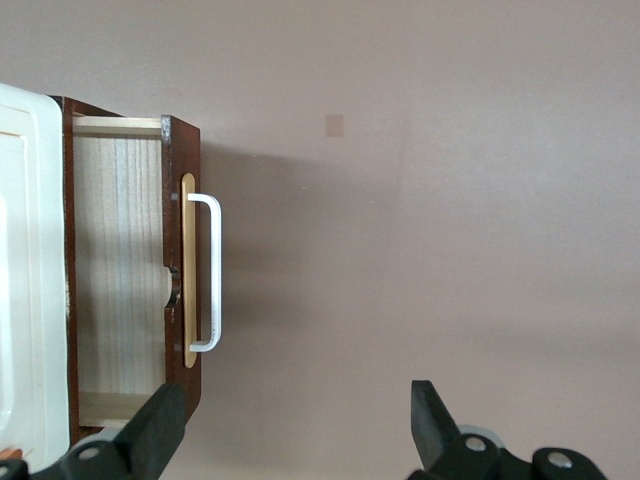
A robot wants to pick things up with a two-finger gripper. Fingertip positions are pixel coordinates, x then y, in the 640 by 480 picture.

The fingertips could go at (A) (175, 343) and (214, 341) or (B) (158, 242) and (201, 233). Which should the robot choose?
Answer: B

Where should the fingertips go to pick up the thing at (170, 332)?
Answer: [[150, 255], [210, 273]]

